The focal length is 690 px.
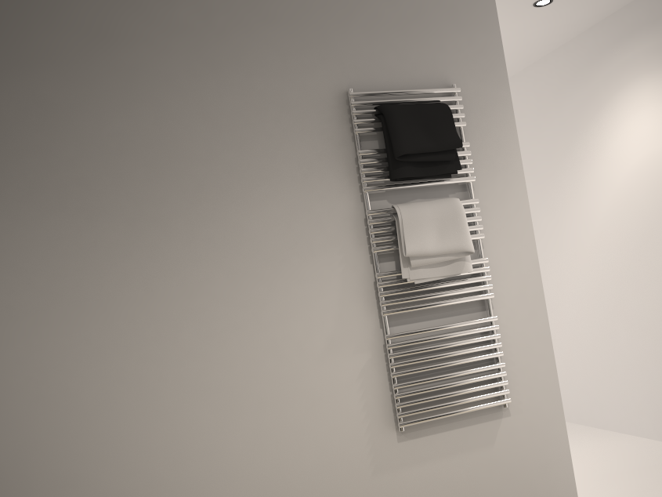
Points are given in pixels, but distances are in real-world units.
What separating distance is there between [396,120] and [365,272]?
0.57 metres

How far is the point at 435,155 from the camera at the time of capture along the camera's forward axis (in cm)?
259

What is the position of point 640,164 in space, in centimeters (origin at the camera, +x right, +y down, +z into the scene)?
(179, -49, 395)

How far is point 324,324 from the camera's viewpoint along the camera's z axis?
2516 millimetres

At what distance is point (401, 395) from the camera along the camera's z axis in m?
2.53

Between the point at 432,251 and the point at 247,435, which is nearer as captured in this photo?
the point at 247,435

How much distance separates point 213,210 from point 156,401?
67 centimetres

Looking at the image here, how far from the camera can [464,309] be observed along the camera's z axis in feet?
8.82

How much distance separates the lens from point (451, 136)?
2.60 metres

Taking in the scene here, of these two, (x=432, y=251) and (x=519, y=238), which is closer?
(x=432, y=251)

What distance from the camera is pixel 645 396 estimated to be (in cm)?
414

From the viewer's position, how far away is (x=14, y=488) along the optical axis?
2168 mm

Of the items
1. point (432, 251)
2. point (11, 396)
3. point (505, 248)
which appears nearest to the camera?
point (11, 396)

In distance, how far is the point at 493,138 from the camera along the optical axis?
2.81 m

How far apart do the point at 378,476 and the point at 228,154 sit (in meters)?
1.28

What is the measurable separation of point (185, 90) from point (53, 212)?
609mm

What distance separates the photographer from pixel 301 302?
8.20 feet

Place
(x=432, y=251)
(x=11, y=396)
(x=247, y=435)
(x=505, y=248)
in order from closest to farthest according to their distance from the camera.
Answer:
(x=11, y=396) → (x=247, y=435) → (x=432, y=251) → (x=505, y=248)

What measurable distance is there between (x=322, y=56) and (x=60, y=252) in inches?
46.1

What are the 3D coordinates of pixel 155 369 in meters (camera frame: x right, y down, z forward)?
(-0.58, 0.40, 2.33)

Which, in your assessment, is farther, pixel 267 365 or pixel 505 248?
pixel 505 248

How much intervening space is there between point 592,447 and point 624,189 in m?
1.57

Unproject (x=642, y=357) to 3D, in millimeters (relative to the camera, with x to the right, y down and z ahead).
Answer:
(1877, 653, 4119)
